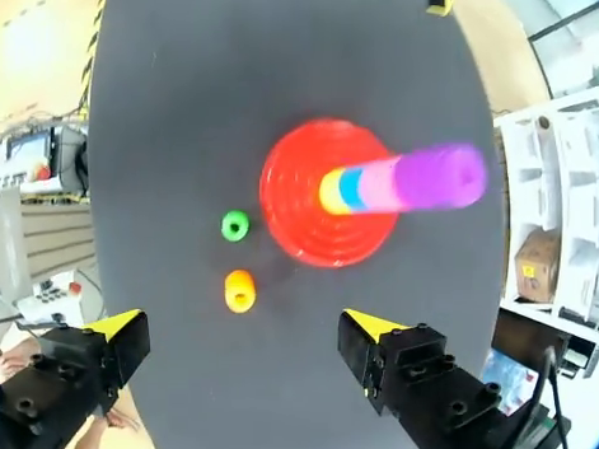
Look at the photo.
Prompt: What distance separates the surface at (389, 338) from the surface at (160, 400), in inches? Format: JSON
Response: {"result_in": 14.8}

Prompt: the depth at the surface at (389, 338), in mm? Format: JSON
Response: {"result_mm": 75}

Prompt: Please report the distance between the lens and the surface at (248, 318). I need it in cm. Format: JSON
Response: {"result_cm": 30.7}

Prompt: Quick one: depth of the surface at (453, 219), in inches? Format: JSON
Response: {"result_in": 14.7}

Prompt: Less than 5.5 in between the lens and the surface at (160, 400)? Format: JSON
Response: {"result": false}

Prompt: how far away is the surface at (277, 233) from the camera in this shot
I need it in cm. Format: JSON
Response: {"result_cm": 28.7}

